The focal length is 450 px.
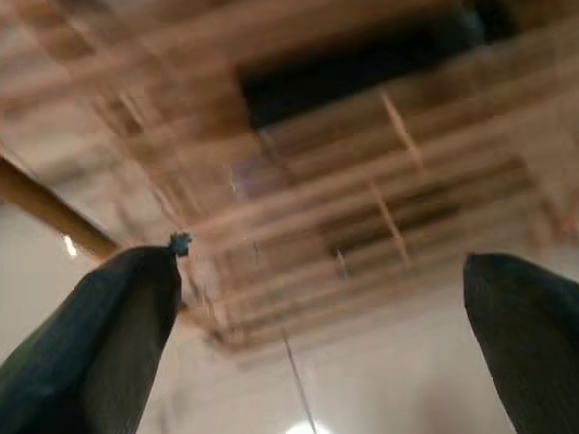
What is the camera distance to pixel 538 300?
0.244ft

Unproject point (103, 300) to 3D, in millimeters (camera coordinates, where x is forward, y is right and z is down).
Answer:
(69, -29, 13)

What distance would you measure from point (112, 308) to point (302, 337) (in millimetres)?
735

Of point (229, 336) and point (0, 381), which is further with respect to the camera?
point (229, 336)

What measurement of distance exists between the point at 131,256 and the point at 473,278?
72mm

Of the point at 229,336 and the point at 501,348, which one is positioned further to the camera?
the point at 229,336

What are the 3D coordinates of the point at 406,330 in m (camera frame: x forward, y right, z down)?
(0.776, 0.206, 0.201)

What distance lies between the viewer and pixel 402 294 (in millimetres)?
799

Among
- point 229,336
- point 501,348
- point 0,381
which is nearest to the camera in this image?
point 0,381

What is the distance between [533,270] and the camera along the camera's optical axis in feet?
0.267

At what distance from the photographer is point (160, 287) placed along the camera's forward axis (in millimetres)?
87

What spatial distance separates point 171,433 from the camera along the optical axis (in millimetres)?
744

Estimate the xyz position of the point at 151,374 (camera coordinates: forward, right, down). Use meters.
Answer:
(0.084, -0.026, 0.030)

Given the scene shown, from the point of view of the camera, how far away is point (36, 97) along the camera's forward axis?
22.5 centimetres

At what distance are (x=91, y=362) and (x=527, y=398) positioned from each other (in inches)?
2.84

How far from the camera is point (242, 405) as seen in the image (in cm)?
75.0

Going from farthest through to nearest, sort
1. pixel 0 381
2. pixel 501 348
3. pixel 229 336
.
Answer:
pixel 229 336 > pixel 501 348 > pixel 0 381

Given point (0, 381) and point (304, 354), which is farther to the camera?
point (304, 354)

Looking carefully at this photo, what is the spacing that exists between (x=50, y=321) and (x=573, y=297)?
0.082m

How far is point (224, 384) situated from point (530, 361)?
2.499 ft

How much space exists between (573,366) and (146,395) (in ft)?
0.237

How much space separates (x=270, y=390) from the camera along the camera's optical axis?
2.478 ft

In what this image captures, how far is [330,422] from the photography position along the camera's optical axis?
0.719m
